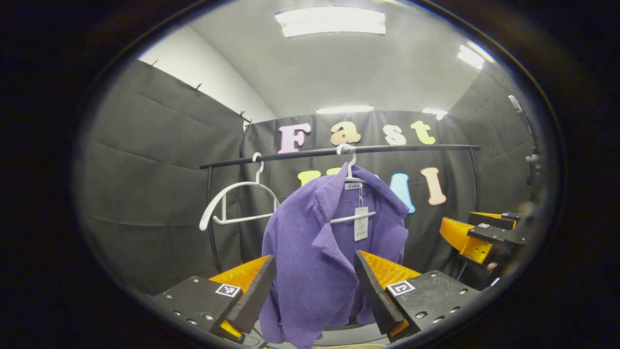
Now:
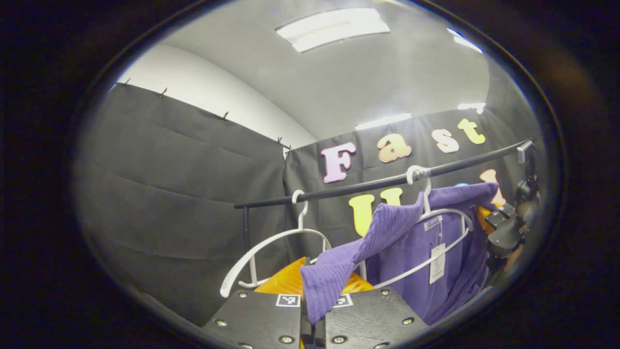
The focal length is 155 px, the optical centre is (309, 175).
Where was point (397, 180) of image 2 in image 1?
[331, 151]
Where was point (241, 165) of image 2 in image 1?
[204, 134]
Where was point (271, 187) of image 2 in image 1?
[228, 156]
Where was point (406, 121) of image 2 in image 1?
[363, 113]
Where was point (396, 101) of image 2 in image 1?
[363, 94]
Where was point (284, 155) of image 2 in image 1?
[243, 127]
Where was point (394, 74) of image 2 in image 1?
[368, 70]
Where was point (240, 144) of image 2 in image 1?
[206, 114]
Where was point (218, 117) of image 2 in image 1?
[191, 87]
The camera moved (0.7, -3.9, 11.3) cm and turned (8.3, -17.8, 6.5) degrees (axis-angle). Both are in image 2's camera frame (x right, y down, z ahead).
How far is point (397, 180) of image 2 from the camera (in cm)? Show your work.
Match in image 1: (331, 151)
Lens distortion: too large to triangulate
Depth: about 24.9 cm
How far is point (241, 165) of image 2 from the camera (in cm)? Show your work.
Match in image 1: (204, 134)
Lens distortion: too large to triangulate
Depth: about 105.8 cm
